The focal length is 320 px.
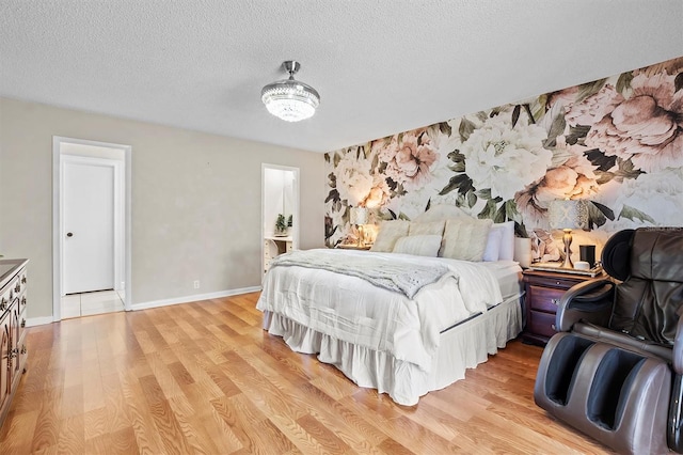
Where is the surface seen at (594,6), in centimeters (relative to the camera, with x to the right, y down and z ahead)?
(153, -133, 193)

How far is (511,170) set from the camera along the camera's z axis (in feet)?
11.8

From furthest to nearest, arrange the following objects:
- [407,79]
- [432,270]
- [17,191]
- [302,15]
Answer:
[17,191] > [407,79] > [432,270] > [302,15]

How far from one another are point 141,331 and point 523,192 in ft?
14.2

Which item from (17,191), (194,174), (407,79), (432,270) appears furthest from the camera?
(194,174)

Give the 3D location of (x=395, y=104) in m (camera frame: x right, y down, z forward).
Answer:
(0.60, -1.37, 3.55)

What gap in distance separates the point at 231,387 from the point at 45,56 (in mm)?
2881

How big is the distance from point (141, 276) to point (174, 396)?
2646 millimetres

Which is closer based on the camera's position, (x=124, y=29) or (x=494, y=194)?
(x=124, y=29)

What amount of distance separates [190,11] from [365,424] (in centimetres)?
266

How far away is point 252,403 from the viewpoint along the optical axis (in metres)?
2.03

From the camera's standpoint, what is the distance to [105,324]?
3605 millimetres

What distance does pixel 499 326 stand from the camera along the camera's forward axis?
2.89 metres

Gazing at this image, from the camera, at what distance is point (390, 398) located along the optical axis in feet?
6.82

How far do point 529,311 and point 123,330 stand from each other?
409 cm

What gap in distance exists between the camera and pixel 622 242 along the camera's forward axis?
230 cm

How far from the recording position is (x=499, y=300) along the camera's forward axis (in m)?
2.71

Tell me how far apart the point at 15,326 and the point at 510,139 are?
4.60 metres

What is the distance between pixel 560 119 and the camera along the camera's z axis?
3232mm

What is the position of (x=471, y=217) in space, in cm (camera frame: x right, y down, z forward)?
(160, -12, 394)

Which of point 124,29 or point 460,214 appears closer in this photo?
point 124,29

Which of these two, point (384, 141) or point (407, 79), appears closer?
point (407, 79)

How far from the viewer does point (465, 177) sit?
402 cm
